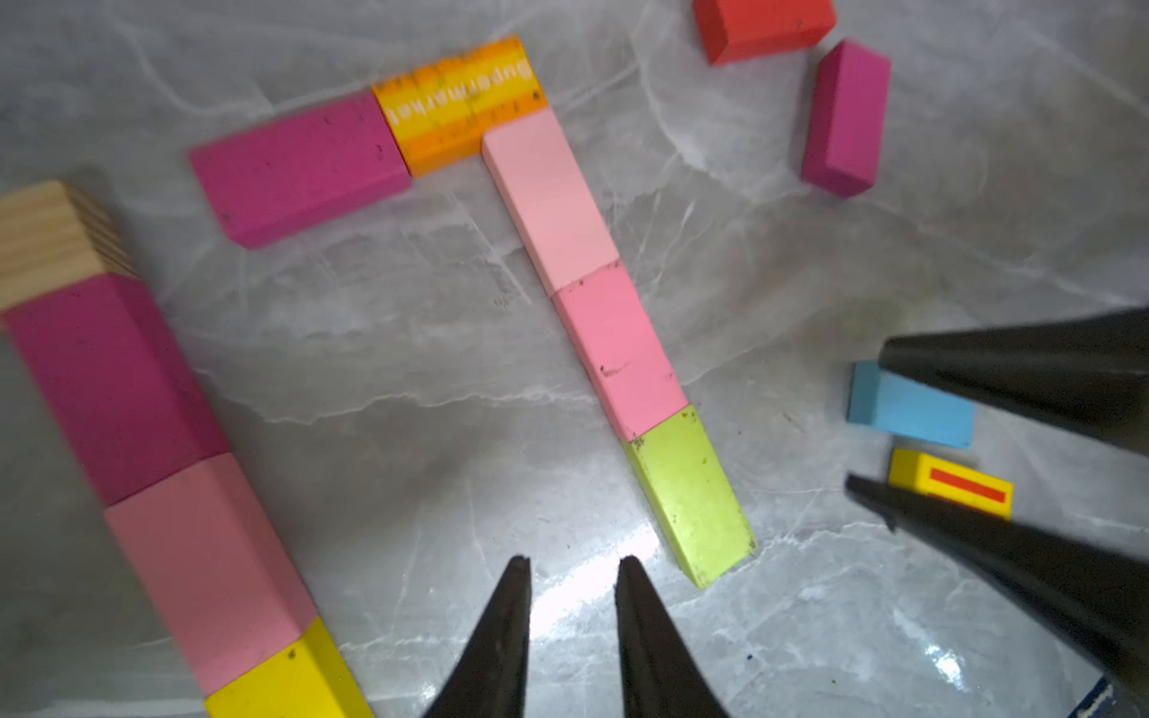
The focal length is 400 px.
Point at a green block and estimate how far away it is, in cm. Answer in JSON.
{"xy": [690, 494], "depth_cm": 15.6}
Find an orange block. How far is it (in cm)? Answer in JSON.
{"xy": [460, 103], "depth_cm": 14.6}
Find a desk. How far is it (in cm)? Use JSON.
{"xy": [385, 373], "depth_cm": 14.9}
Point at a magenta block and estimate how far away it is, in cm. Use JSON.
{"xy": [298, 164], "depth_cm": 13.3}
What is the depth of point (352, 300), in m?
0.15
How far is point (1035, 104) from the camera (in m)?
0.23
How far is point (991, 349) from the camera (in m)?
0.10
